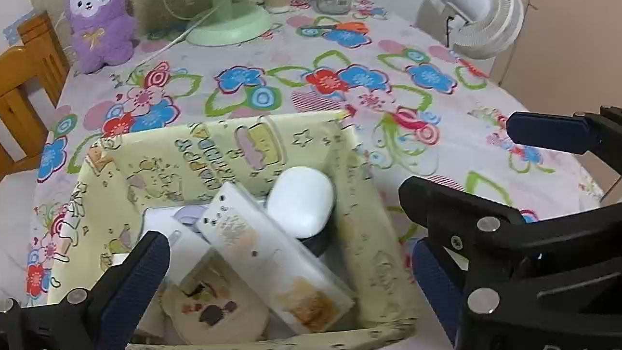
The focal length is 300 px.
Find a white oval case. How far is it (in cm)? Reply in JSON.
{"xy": [300, 201], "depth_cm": 21.3}
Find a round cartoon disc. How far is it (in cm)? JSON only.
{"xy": [214, 315], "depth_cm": 18.4}
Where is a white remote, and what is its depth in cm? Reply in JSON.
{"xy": [277, 257], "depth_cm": 18.4}
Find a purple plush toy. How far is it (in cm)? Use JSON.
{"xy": [98, 11], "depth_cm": 40.4}
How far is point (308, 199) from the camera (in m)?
0.21
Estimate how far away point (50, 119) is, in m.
0.55
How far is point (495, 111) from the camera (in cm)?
35.6
